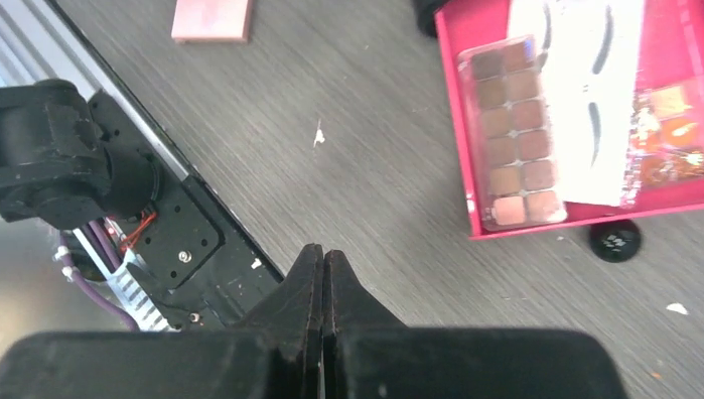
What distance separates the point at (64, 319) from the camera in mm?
403
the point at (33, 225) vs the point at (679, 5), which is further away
point at (33, 225)
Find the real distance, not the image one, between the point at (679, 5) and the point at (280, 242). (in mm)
327
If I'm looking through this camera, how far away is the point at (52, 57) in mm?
436
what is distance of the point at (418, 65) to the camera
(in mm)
351
